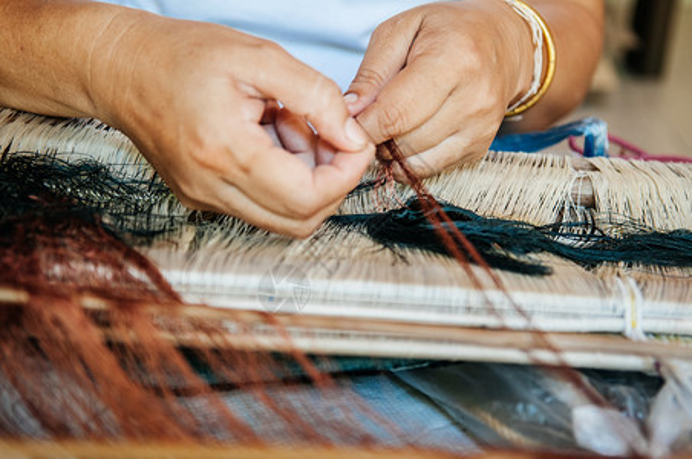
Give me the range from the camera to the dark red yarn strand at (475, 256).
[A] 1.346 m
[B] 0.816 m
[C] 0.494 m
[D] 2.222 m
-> C
